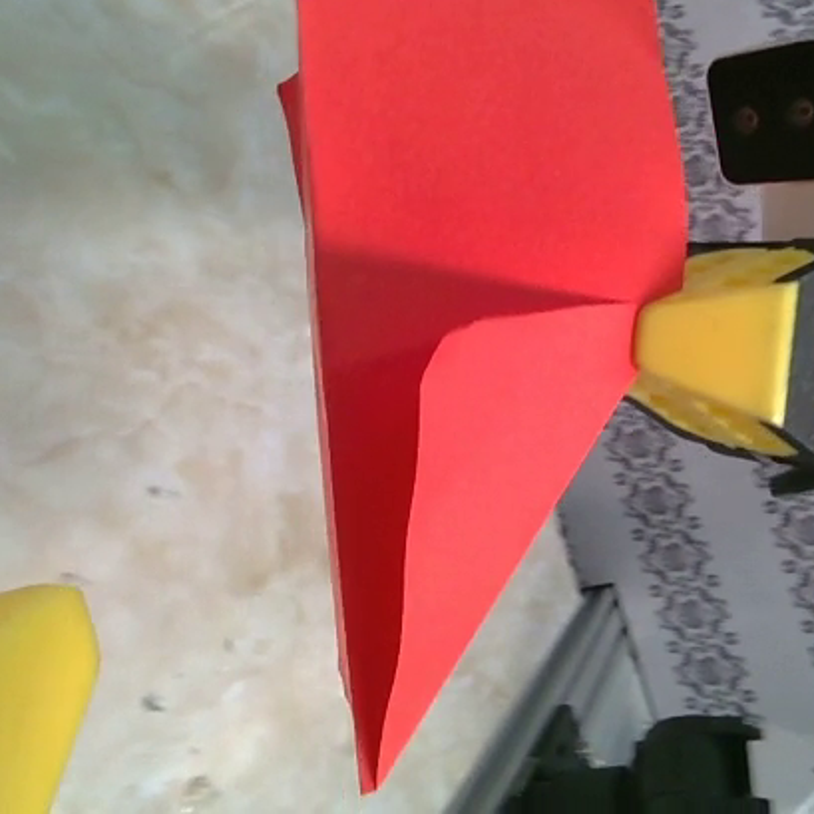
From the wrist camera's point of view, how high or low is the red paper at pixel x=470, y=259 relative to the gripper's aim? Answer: 1.8 centimetres up
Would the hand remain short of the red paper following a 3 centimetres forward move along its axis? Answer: Yes
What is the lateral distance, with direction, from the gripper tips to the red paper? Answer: 0.3 centimetres left
